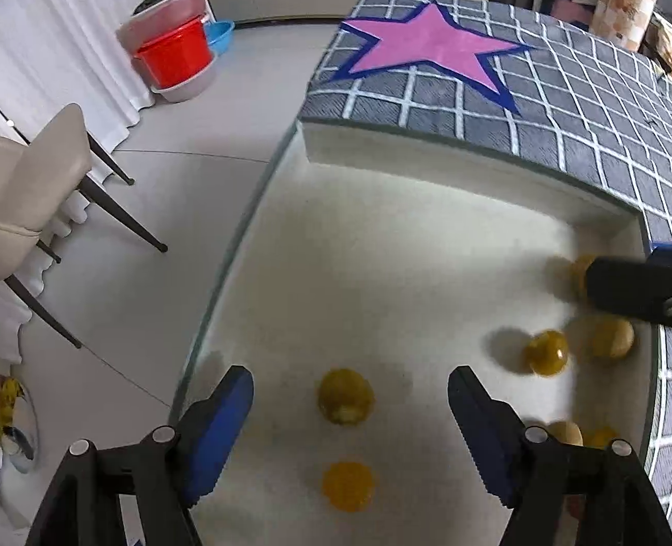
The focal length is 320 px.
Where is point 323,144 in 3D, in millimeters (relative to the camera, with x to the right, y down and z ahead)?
(-7, -74, 172)

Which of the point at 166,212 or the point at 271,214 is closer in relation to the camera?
the point at 271,214

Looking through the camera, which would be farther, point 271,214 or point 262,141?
point 262,141

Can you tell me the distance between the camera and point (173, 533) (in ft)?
0.131

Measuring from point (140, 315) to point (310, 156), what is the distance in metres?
0.831

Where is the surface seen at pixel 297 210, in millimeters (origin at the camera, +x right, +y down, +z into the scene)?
(-21, -35, 175)

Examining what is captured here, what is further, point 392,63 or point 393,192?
point 392,63

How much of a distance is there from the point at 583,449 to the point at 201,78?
152.4 centimetres

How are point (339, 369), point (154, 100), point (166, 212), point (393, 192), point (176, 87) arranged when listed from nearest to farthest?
point (339, 369), point (393, 192), point (166, 212), point (176, 87), point (154, 100)

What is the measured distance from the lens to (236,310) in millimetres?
154

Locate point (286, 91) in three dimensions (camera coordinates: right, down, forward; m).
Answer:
(-0.196, -0.699, 1.078)

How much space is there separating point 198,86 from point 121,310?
3.216 ft

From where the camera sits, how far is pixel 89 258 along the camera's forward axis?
2.939 feet

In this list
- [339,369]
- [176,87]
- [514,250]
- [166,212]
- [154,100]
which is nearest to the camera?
[339,369]

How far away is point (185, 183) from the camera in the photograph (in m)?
0.949

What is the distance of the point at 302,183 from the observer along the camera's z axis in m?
0.182

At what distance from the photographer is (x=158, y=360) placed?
72.8cm

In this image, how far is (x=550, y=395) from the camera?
12.0cm

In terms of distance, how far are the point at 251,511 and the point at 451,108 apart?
0.277m

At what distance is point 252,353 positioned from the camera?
0.476 feet

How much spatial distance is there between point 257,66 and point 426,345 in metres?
1.488

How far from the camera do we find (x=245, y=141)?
98.5 cm

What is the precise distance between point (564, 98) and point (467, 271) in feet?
0.726
